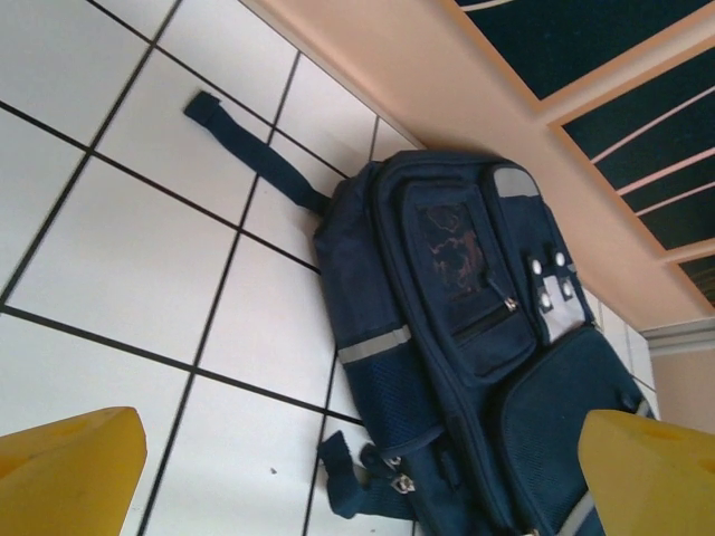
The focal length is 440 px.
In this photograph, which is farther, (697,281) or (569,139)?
(697,281)

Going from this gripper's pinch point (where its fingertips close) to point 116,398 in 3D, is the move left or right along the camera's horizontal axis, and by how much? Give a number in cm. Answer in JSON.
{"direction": "left", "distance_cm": 12.6}

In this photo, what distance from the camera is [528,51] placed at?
0.414m

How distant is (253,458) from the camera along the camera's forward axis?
0.268 m

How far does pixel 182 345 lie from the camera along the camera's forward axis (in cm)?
26.0

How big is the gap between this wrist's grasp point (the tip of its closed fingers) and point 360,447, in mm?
247

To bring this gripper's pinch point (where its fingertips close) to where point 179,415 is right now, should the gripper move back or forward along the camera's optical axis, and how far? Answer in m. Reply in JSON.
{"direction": "forward", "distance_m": 0.153}

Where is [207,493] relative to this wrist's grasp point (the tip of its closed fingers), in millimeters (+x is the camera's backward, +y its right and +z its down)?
(-151, -84, 90)

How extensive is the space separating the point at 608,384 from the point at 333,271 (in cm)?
31.2

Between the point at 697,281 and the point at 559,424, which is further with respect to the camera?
the point at 697,281

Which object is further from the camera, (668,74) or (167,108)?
(668,74)

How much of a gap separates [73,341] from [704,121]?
58.4cm

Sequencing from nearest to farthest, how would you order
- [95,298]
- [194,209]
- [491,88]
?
[95,298] → [194,209] → [491,88]

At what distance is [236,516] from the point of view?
25.1 cm

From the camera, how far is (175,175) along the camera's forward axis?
287mm

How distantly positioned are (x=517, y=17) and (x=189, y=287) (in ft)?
1.184

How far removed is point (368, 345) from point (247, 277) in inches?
3.79

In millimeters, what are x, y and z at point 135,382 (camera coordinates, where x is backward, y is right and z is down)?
(-237, -119, 60)

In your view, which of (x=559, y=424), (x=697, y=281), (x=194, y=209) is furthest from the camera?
(x=697, y=281)

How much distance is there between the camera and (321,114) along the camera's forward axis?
397 mm

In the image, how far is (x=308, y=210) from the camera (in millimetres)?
355

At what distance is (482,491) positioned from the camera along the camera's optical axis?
0.307 metres

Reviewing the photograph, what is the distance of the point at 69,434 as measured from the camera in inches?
3.02

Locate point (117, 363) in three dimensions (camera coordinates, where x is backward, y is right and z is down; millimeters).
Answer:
(-234, -127, 50)

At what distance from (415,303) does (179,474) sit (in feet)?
0.605

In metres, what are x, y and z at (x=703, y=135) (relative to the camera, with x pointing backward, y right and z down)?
(-0.465, 0.369, -0.143)

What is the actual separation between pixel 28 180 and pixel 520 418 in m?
0.352
